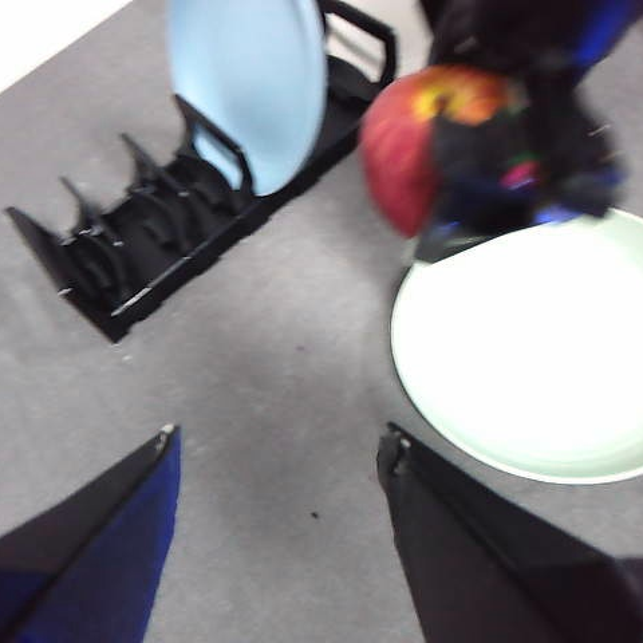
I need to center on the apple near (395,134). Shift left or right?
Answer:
right
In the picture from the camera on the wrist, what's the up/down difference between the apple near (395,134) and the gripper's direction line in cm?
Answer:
up 5.6 cm
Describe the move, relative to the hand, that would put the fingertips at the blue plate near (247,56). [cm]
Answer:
left 2.8 cm, up 10.1 cm, forward 42.4 cm
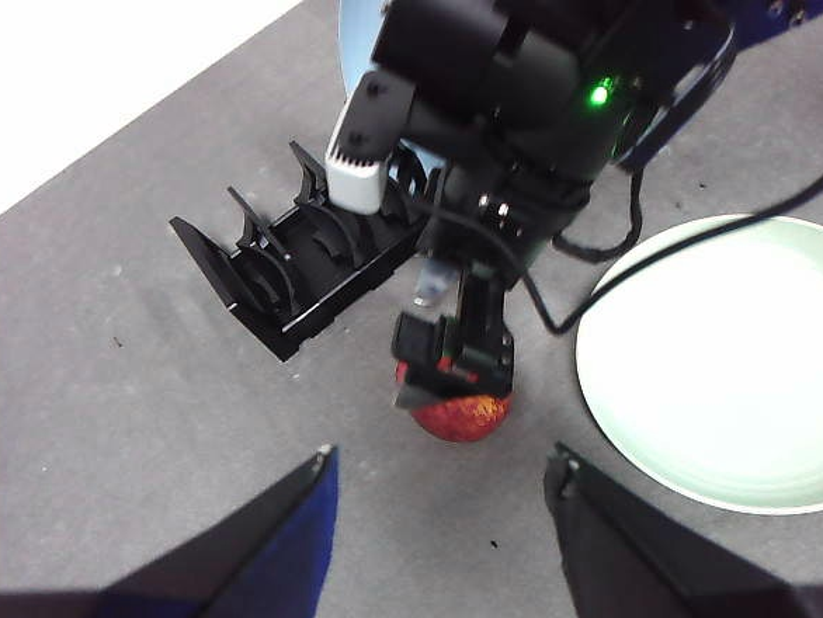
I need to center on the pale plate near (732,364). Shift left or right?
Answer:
right
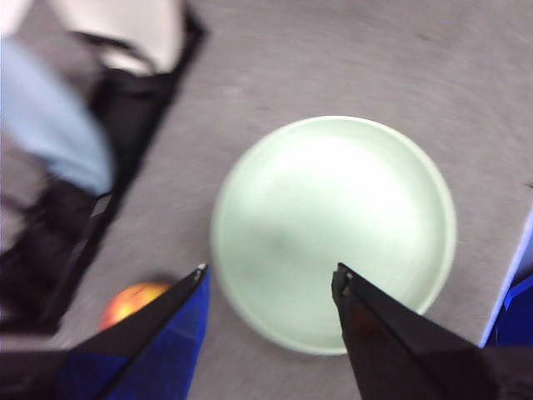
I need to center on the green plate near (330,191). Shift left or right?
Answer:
right
